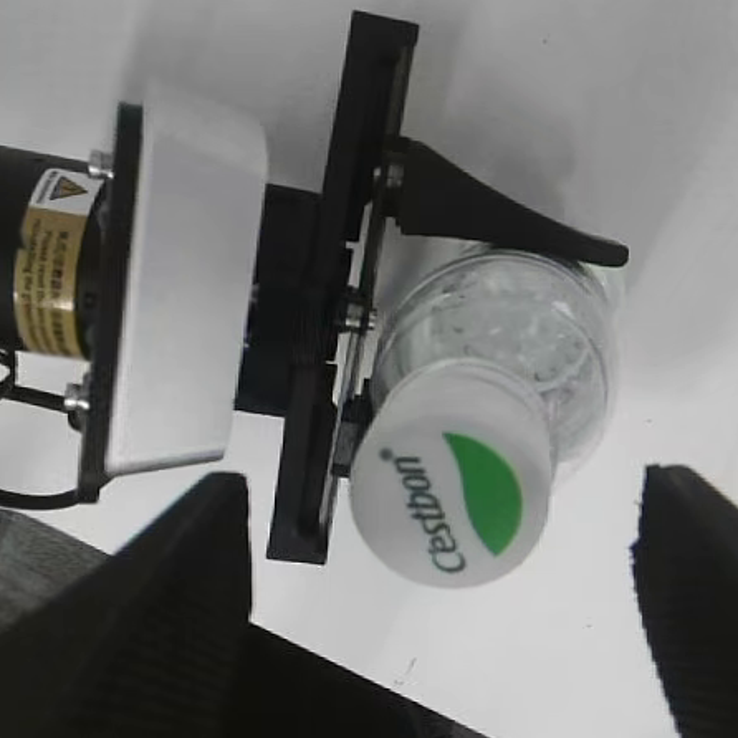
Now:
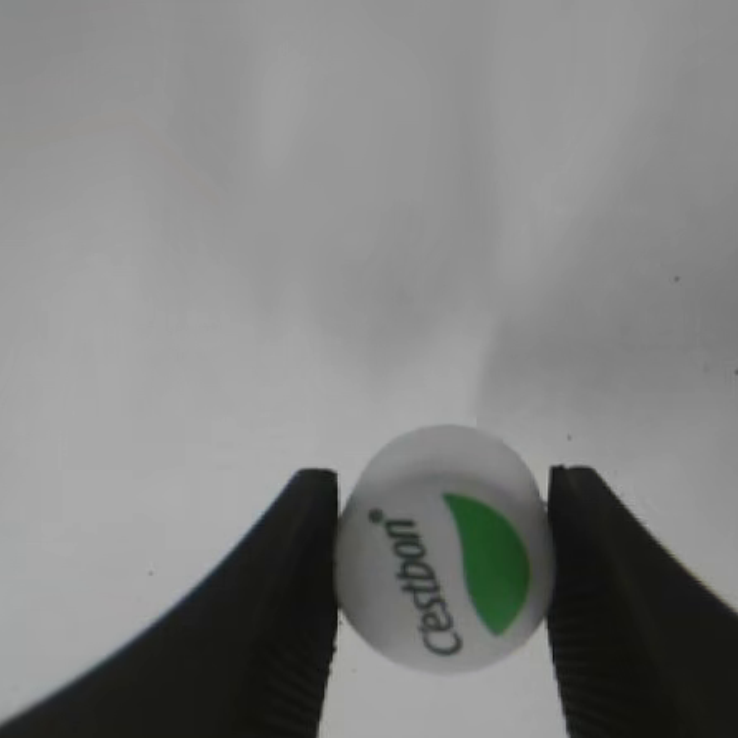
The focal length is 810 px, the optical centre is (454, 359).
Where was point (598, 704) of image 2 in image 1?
on the gripper
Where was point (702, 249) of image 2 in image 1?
out of view
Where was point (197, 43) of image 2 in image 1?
out of view
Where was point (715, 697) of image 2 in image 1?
on the gripper
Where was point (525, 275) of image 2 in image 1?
out of view
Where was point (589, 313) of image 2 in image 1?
out of view
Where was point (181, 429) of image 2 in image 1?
out of view
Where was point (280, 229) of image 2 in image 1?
out of view
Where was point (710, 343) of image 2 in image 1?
out of view
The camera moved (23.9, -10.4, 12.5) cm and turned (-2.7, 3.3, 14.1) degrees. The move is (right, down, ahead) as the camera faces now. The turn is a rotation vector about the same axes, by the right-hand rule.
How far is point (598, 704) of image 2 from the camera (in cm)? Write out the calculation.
Match in image 1: it moves with the camera, so can't triangulate
Depth ≈ 9.2 cm
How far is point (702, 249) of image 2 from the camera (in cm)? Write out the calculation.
Match in image 1: out of view, so can't triangulate
Depth ≈ 13.5 cm
